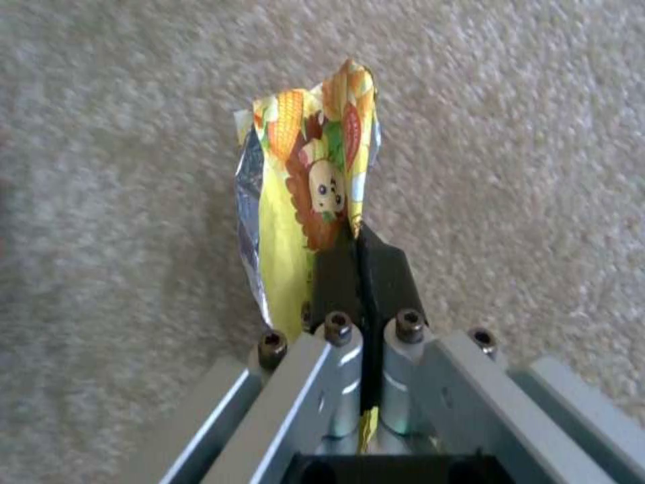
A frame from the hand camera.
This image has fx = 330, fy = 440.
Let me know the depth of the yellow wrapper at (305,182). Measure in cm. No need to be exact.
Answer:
13 centimeters
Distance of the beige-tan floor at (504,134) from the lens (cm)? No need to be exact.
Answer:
14 centimeters
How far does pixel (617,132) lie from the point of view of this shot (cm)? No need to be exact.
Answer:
14 centimeters
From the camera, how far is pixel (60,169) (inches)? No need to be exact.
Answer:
6 inches
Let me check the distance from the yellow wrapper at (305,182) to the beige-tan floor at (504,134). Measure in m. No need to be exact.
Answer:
0.09 meters
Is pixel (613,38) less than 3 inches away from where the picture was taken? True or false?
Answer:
false
